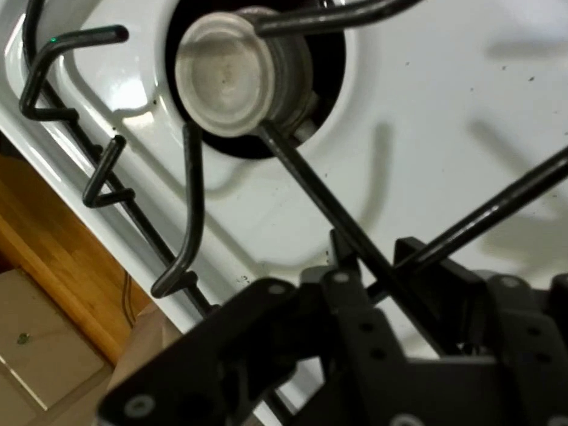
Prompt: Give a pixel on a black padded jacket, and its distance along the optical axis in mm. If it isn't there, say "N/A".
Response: N/A

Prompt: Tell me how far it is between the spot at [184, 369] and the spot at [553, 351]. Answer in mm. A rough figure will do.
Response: 73

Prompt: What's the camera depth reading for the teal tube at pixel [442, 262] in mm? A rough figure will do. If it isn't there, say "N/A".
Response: N/A

